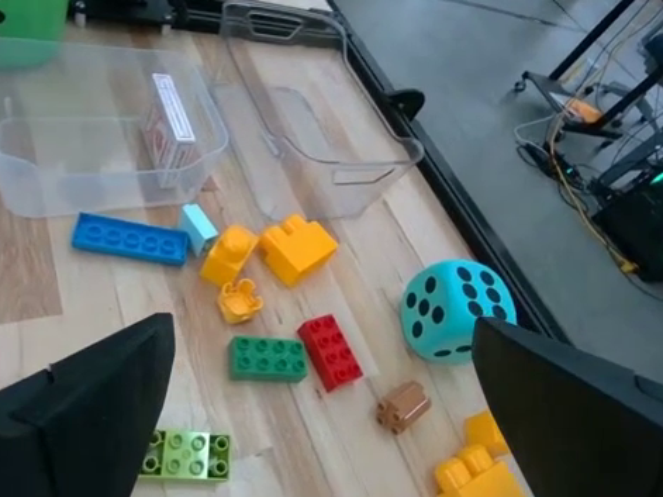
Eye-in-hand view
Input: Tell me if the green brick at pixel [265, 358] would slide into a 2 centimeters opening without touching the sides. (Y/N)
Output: N
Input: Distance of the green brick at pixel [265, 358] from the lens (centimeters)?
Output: 38 centimeters
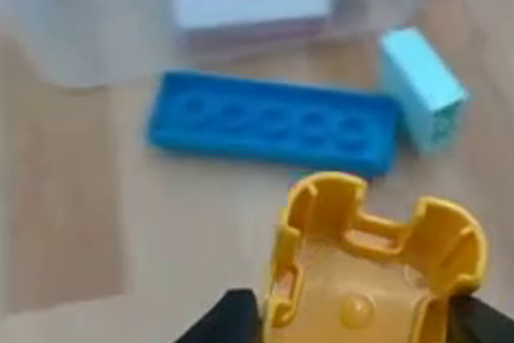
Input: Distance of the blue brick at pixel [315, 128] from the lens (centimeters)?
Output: 29 centimeters
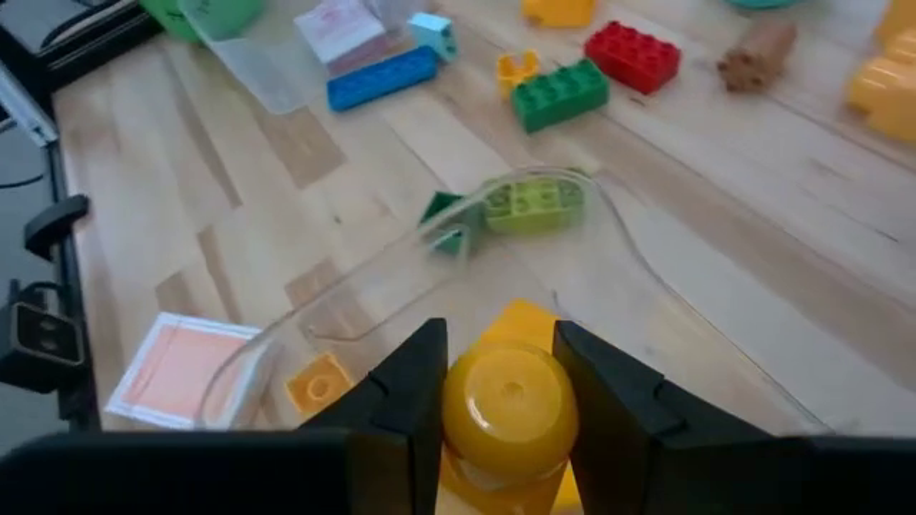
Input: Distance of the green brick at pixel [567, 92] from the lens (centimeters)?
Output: 33 centimeters
